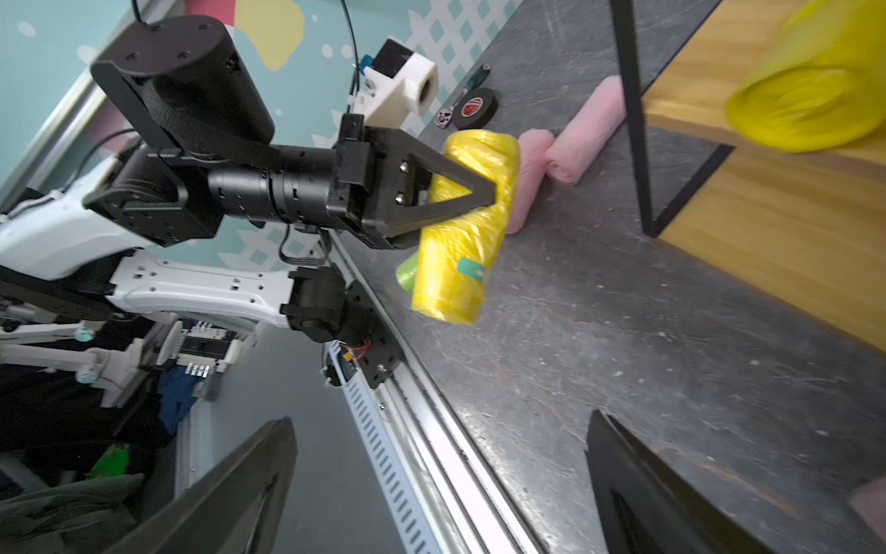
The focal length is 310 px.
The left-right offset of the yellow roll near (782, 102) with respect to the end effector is 162 millimeters to the right.
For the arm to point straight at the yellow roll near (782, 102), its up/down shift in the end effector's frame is 88 millimeters up.
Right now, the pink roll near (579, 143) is 402 millimeters from the gripper tips.
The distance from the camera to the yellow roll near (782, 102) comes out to 145 millimeters.
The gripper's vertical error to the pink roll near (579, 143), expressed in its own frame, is 44 millimeters up.
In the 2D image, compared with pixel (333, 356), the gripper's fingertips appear lower.
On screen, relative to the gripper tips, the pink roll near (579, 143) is higher.
